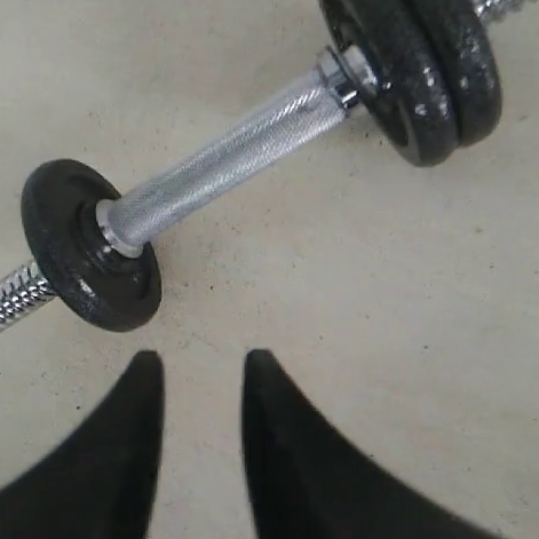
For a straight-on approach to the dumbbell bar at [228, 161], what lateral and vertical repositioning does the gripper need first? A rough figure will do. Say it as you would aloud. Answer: Right: one centimetre; up: two centimetres
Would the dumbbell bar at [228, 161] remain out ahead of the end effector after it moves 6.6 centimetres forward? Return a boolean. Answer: True
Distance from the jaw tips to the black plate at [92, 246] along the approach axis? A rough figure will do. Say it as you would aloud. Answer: Thirteen centimetres
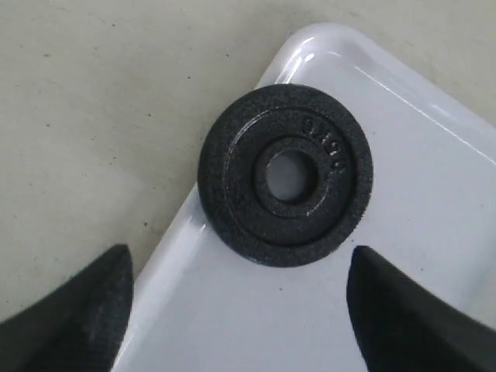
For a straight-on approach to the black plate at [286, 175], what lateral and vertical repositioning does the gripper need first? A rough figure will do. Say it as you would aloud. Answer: Right: two centimetres; up: zero centimetres
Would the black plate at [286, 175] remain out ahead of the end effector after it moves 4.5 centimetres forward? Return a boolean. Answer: True
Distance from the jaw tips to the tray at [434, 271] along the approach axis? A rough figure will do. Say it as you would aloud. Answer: Eight centimetres
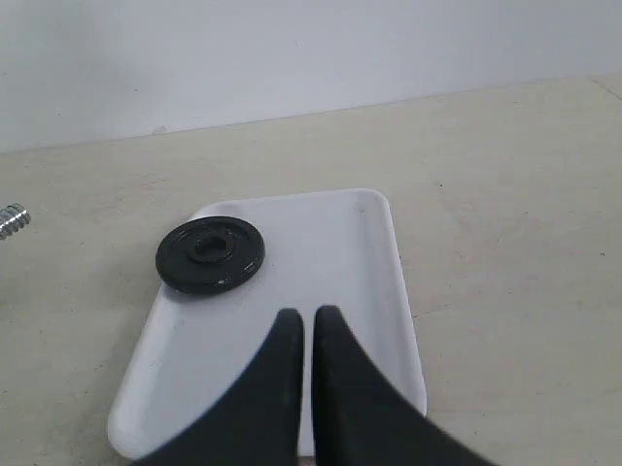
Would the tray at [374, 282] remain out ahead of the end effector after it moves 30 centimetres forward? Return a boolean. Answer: False
